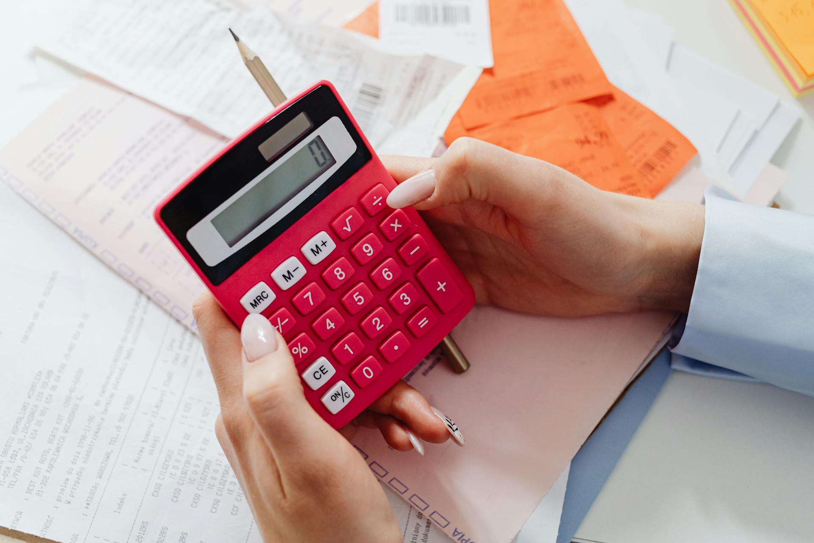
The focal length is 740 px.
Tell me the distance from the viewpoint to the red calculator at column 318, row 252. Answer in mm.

300 mm.

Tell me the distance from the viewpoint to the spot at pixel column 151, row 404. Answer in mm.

353 mm.

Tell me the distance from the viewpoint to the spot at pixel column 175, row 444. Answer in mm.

349 mm.

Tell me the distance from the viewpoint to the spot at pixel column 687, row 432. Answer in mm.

345 mm.

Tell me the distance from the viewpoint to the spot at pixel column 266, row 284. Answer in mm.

295 mm.

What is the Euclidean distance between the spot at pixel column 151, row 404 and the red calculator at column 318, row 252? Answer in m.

0.125 m.

